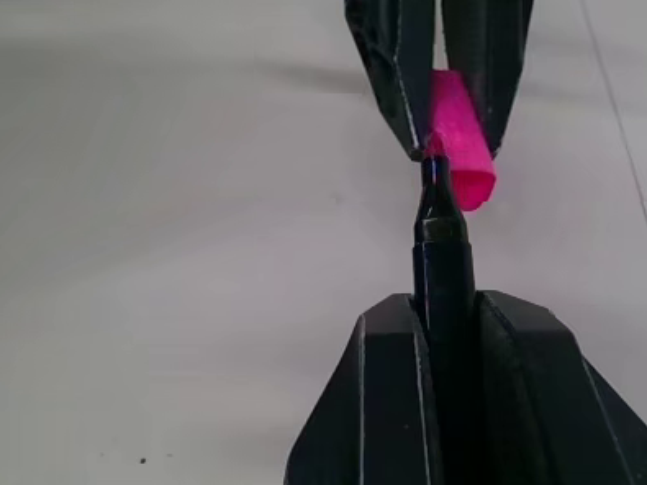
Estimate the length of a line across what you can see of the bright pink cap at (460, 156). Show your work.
True size: about 2.6 cm
Endpoints: (432, 76), (478, 206)
Size in the image = sqrt((478 - 432)^2 + (206 - 76)^2) = 138 px
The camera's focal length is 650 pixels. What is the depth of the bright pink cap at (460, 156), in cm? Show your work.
Distance = focal length * true size / size in the image = 650 * 2.6 / 138 = 12.2 cm
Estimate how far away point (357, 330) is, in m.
0.087
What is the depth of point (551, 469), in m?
0.060
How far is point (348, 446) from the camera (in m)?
0.067
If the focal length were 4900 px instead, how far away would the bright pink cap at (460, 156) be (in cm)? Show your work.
Distance = focal length * true size / size in the image = 4900 * 2.6 / 138 = 92.3 cm
